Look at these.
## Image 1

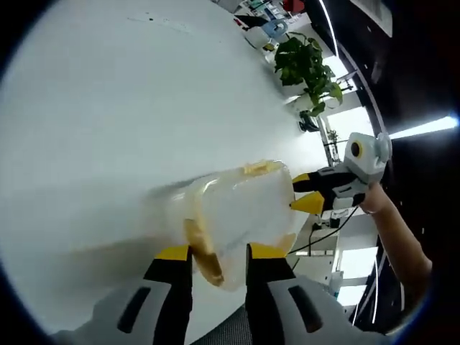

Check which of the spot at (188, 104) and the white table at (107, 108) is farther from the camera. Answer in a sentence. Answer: The spot at (188, 104) is more distant.
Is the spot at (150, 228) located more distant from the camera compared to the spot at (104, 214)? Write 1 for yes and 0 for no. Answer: 1
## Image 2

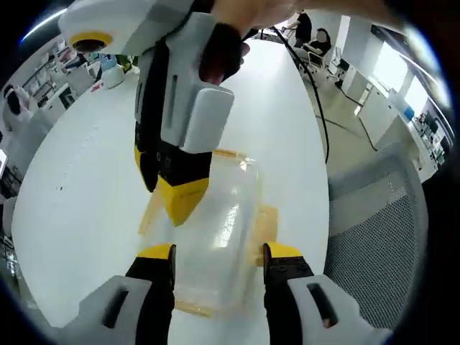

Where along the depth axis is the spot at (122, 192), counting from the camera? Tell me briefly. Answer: Depth: 22.9 cm.
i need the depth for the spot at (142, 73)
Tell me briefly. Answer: Somewhere near 8.9 cm.
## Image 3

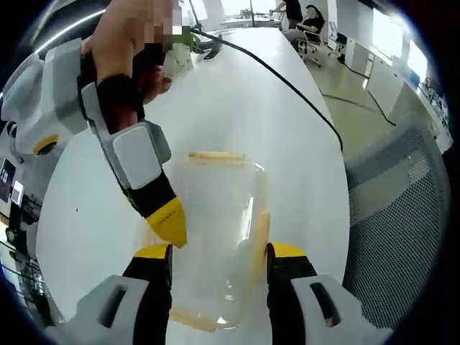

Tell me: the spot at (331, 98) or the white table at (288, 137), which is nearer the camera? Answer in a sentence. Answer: The white table at (288, 137) is in front.
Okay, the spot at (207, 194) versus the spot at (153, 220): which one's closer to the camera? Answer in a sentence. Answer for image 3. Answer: The spot at (153, 220) is closer.
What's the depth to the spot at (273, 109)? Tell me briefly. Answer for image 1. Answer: Depth: 41.2 cm.
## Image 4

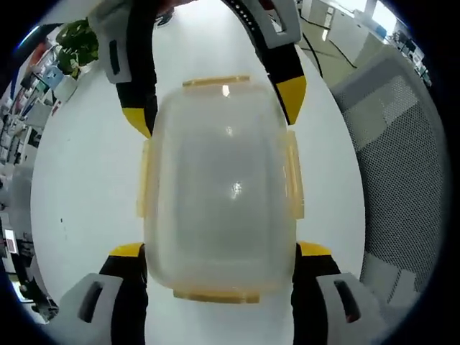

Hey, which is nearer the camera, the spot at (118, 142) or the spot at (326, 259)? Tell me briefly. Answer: Should be the spot at (326, 259).
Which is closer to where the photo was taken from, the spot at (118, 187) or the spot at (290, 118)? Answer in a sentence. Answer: The spot at (290, 118) is closer to the camera.
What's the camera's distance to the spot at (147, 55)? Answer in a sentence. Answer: It's about 6.7 cm away.
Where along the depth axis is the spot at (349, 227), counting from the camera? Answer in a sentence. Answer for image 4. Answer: It's roughly 14.1 cm from the lens.
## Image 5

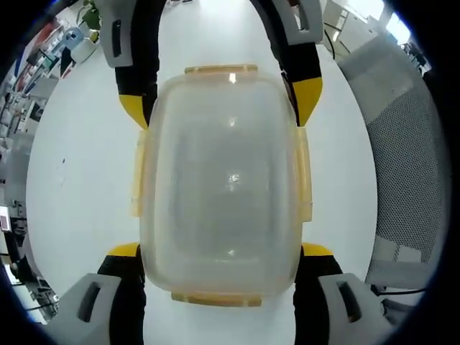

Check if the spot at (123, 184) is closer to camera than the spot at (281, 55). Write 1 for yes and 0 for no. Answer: 0
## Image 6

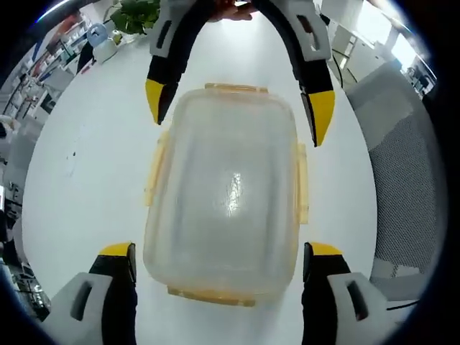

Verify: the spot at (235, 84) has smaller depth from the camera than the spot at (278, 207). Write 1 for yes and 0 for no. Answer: 0
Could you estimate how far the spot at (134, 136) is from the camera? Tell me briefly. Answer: Close to 20.8 cm.
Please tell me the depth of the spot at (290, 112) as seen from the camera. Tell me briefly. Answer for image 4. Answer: 9.6 cm from the camera.
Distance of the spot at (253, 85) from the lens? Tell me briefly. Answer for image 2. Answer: Approximately 42.7 cm.
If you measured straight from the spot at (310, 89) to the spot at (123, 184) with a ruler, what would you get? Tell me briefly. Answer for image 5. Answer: Straight line: 22.6 cm.
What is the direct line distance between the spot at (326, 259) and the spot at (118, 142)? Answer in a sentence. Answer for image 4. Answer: The distance is about 30.8 cm.
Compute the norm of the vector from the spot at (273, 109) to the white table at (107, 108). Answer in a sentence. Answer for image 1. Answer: That's roughly 41.6 cm.
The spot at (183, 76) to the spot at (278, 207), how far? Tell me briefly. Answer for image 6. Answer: Looks like 28.7 cm.
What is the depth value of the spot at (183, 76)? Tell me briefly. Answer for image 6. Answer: Around 25.0 cm.
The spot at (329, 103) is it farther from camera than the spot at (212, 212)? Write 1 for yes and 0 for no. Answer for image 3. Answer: 1
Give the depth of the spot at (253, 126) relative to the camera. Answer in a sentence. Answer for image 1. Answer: The depth is 30.8 cm.
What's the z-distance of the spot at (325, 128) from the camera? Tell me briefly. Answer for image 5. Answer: Around 16.5 cm.
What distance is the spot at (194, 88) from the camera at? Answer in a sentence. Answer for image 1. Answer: The camera is 20.7 cm from the spot at (194, 88).
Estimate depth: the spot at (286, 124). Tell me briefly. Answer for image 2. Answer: Depth: 32.8 cm.
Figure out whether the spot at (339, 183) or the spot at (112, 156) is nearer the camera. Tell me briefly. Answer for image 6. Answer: The spot at (339, 183), by the look of it.
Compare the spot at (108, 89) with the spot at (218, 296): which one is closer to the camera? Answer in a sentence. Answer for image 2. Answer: The nearer one is the spot at (218, 296).
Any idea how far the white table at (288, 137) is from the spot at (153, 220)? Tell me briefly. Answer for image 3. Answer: Straight line: 24.8 cm.
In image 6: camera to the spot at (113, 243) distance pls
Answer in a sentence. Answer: I'd estimate 15.6 cm.
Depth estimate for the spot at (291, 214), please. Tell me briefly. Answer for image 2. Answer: Looks like 21.7 cm.
